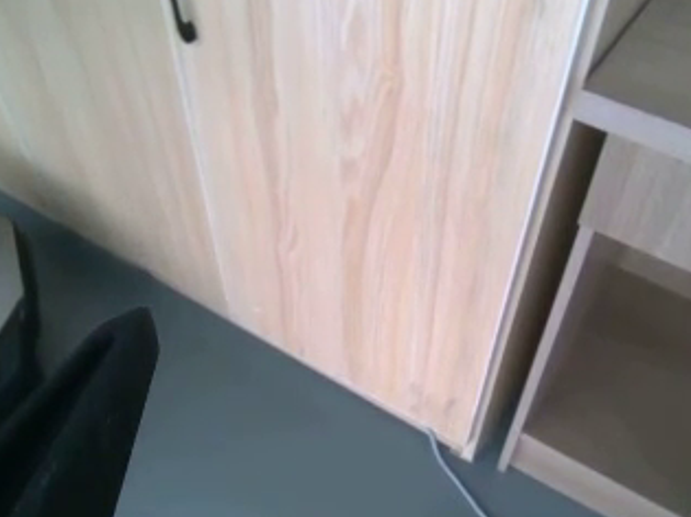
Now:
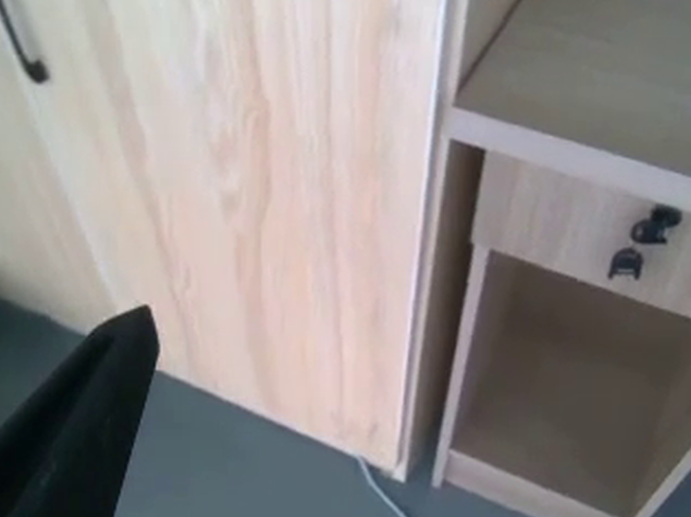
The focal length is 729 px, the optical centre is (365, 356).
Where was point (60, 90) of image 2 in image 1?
[206, 51]
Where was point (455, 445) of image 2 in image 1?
[527, 429]
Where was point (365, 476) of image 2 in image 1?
[433, 453]
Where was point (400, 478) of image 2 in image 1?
[468, 458]
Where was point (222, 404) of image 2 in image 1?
[302, 370]
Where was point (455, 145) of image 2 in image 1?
[577, 126]
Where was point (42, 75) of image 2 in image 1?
[192, 35]
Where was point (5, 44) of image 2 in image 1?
[163, 2]
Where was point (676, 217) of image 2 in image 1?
out of view
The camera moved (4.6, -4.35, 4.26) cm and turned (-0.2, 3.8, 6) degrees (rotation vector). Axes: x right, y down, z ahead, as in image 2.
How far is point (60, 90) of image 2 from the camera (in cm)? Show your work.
Same point in image 1: (206, 51)
Lens distortion: small
With the camera's turn undone = (206, 51) rotated by (0.2, -3.8, -6) degrees = (122, 64)
Shift in x = 122 - 60 = 62 px
Pixels from centre = 122 - 365 = -243 px
Depth = (focal length * move right - pixels from centre * move ahead) / shift = (729 * 4.6 - (-243) * 4.26) / 62 = (3353.4 - (-1035.18)) / 62 = 4388.58 / 62 = 70.8 cm
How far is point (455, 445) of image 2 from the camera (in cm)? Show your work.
Same point in image 1: (527, 429)
Lens distortion: small
With the camera's turn undone = (527, 429) rotated by (0.2, -3.8, -6) degrees = (483, 411)
Shift in y = 411 - 445 = -34 px
Pixels from centre = 411 - 356 = 55 px
Depth = (focal length * move down - pixels from centre * move ahead) / shift = (729 * (-4.35) - 55 * 4.26) / (-34) = (-3171.15 - 234.3) / (-34) = -3405.45 / (-34) = 100.2 cm
